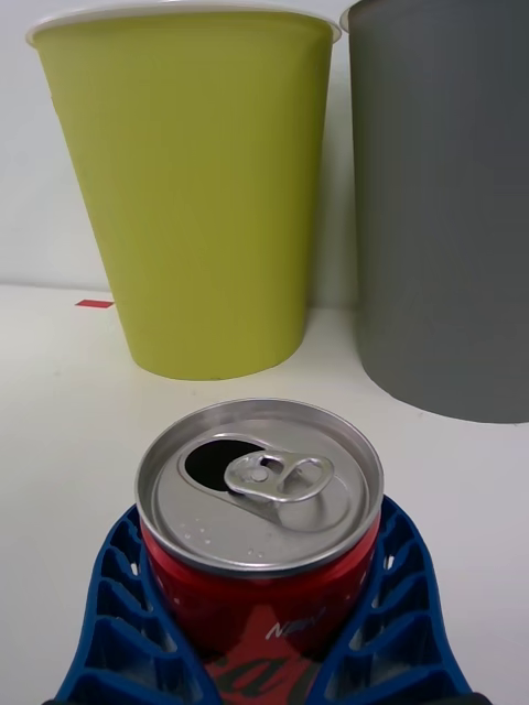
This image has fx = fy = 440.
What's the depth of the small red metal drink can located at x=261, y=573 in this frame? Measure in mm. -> 83mm.
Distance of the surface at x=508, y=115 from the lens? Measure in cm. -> 18.8cm.
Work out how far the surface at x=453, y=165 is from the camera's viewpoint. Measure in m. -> 0.209m.
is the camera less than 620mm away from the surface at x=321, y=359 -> Yep.
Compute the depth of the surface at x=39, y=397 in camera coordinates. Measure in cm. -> 32.2cm.
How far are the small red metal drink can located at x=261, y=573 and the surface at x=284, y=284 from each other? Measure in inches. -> 10.3in.
